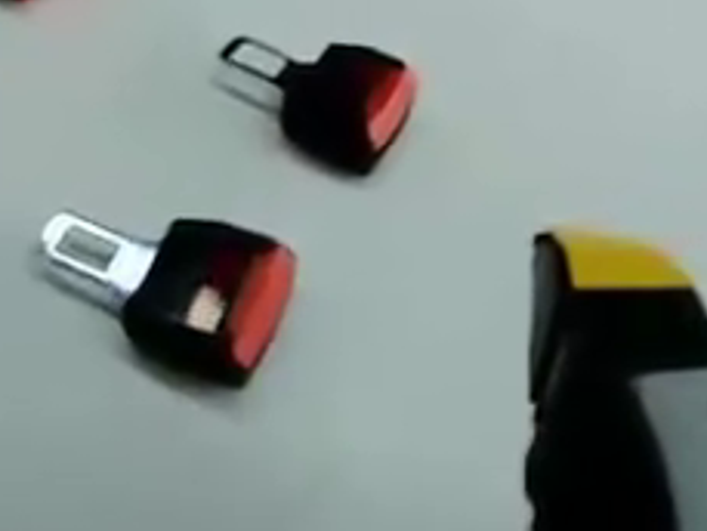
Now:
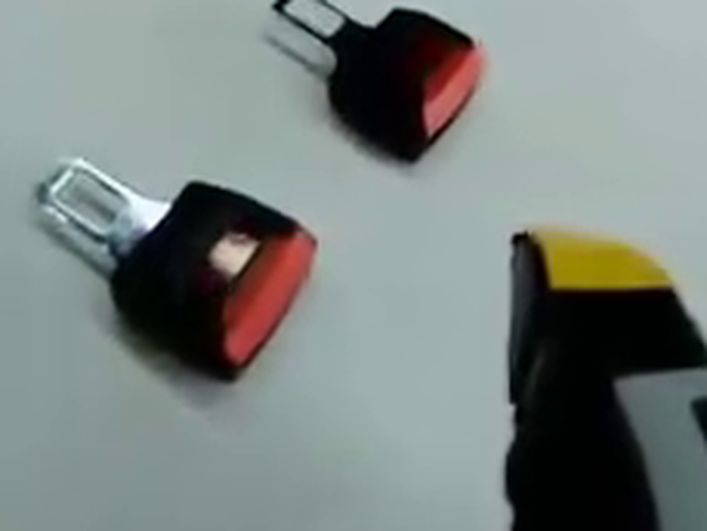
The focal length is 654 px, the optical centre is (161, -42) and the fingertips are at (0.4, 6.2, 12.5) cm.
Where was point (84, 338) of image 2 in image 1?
[99, 367]
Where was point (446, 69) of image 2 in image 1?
[383, 91]
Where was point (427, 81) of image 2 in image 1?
[368, 104]
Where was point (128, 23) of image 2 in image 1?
[87, 86]
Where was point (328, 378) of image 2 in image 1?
[322, 380]
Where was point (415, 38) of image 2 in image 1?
[353, 68]
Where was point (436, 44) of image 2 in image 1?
[372, 71]
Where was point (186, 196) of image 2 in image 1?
[174, 232]
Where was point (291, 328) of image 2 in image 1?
[284, 337]
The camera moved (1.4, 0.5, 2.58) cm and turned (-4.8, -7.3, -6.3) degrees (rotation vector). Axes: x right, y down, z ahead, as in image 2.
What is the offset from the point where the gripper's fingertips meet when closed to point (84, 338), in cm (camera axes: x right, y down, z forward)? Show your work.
Match in image 1: (99, 367)
Lens distortion: too large to triangulate
Depth ≈ 17.7 cm
Right of the camera ≈ -2.4 cm
Down from the camera ≈ 11.8 cm
Offset = (right, down, depth) − fingertips = (-2.4, 11.8, 17.7) − (0.4, 6.2, 12.5) = (-2.8, 5.6, 5.2) cm
Between the fingers? no
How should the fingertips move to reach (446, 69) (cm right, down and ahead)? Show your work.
Match in image 1: (383, 91)
Lens distortion: too large to triangulate
Depth ≈ 22.3 cm
Right of the camera ≈ 10.5 cm
Down from the camera ≈ 4.1 cm
Offset = (right, down, depth) − fingertips = (10.5, 4.1, 22.3) − (0.4, 6.2, 12.5) = (10.1, -2.1, 9.8) cm
Between the fingers? no
